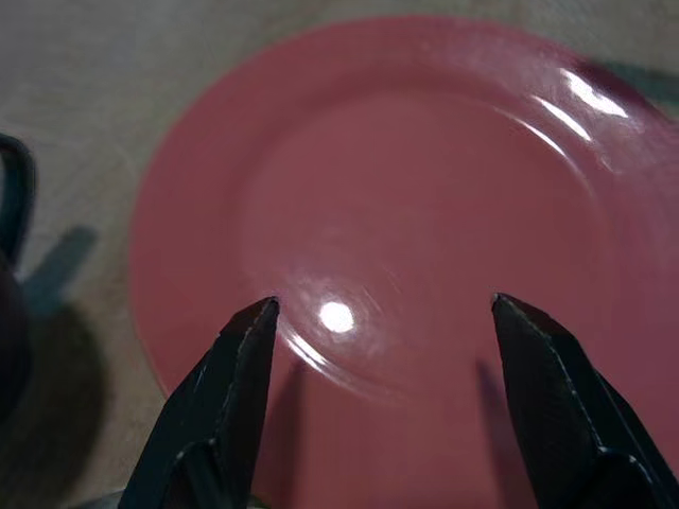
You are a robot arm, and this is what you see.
**Can you tell how far the plate at pixel (423, 158) is from the camera?**
about 18.4 cm

**How much distance separates the camera from the spot at pixel (559, 378)?**
about 7.7 cm

**Find the real distance, not the image one, between the plate at pixel (423, 158) and the spot at pixel (559, 378).**
about 12.4 cm

